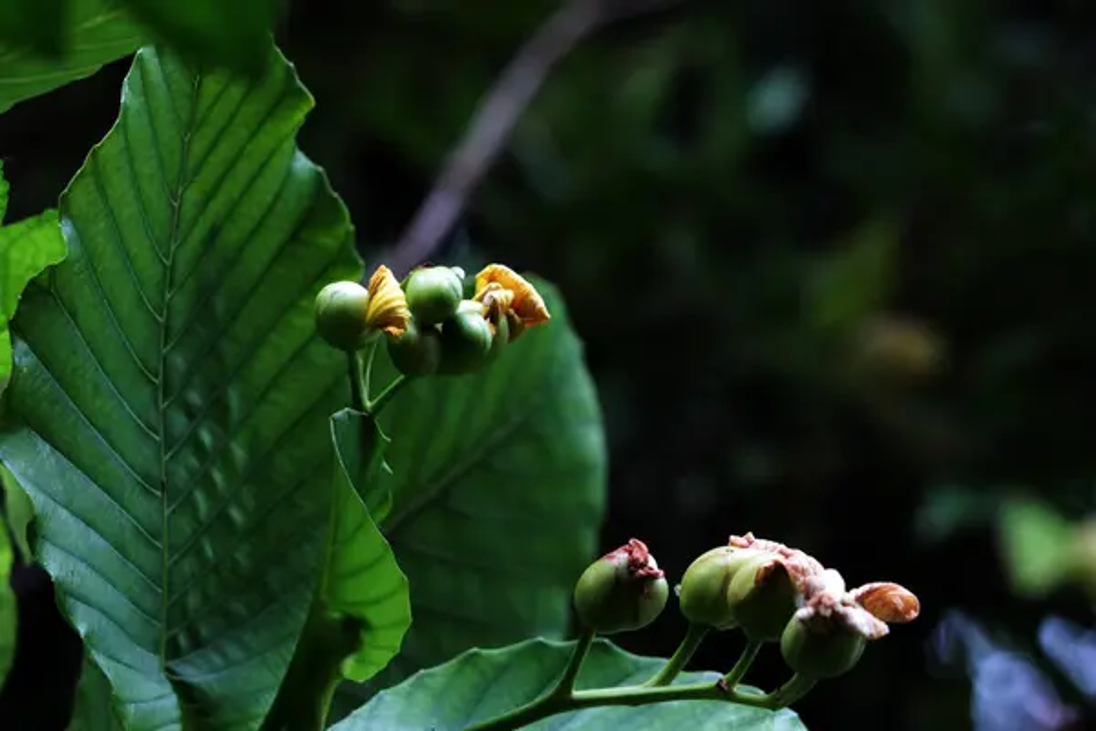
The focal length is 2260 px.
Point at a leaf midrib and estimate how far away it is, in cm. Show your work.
Location: (161, 371)
Edges: (161, 667), (194, 75)
Apparent size = √((194 − 161)² + (667 − 75)²) = 593 px
True size ≈ 16.1 cm
Distance from the camera = focal length × true size / apparent size = 2260 × 16.1 / 593 = 61.4 cm
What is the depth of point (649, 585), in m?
0.58
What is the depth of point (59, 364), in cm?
59.4
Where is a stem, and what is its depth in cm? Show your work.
Location: (680, 656)
Edges: (656, 686), (706, 627)
Apparent size = √((706 − 656)² + (686 − 627)²) = 77 px
True size ≈ 1.9 cm
Distance from the camera = focal length × true size / apparent size = 2260 × 1.9 / 77 = 55.8 cm
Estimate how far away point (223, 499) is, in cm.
60.7
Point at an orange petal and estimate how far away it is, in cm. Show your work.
Location: (519, 291)
Edges: (483, 269), (550, 318)
Apparent size = √((550 − 483)² + (318 − 269)²) = 83 px
True size ≈ 2.3 cm
Distance from the camera = focal length × true size / apparent size = 2260 × 2.3 / 83 = 62.6 cm
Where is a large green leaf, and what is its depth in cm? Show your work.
Location: (494, 496)
Edges: (450, 656), (548, 287)
Apparent size = √((548 − 450)² + (656 − 287)²) = 382 px
True size ≈ 12.6 cm
Distance from the camera = focal length × true size / apparent size = 2260 × 12.6 / 382 = 74.5 cm
